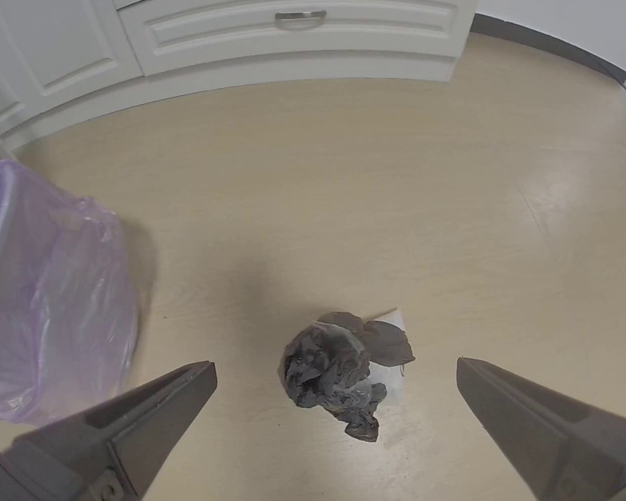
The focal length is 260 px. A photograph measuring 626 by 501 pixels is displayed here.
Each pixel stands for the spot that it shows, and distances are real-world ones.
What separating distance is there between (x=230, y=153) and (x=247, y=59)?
267mm

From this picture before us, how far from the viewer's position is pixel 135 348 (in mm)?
318

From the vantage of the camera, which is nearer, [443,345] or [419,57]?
[443,345]

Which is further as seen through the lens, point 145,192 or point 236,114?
point 236,114

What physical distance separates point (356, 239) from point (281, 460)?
0.302 m

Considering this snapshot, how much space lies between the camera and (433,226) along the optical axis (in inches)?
14.91

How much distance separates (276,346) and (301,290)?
79 millimetres

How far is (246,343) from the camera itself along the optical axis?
1.043 feet

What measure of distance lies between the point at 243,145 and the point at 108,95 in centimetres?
48.1

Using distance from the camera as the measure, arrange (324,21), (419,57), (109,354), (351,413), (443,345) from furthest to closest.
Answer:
1. (419,57)
2. (324,21)
3. (443,345)
4. (109,354)
5. (351,413)

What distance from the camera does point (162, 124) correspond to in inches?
21.05

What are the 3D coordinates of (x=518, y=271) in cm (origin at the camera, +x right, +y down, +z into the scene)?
(32.0, 3.7, 33.7)

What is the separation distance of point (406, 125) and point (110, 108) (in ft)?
2.604

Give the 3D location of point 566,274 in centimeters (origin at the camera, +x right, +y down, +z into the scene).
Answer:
(43.2, 4.7, 32.7)

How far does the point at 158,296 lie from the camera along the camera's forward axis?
0.351 meters

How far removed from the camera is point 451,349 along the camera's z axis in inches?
11.76

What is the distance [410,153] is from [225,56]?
0.475m

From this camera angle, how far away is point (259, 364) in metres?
0.306

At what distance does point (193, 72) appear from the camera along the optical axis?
1.738 ft

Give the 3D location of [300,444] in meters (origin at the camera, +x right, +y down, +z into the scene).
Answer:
(-0.018, 0.224, 0.263)

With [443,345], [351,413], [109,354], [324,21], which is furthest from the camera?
[324,21]

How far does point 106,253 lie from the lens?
9.71 inches

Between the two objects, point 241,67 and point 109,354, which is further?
point 241,67
